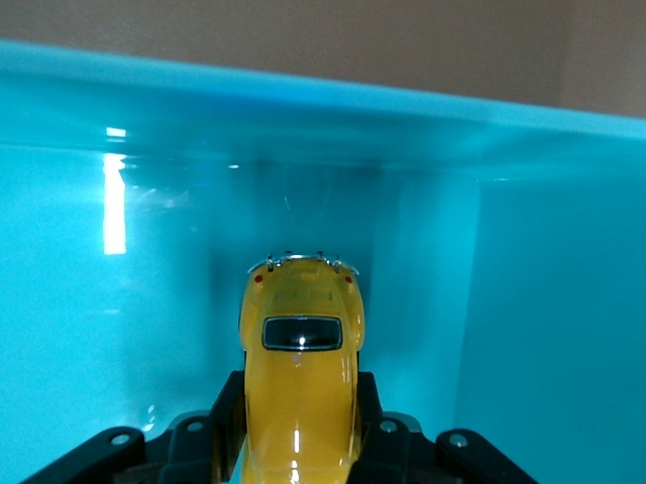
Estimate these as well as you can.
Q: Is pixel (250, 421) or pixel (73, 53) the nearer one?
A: pixel (73, 53)
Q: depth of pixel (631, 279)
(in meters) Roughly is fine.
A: 0.14
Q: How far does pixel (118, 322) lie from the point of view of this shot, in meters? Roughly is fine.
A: 0.16
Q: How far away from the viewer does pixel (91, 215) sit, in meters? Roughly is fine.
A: 0.15
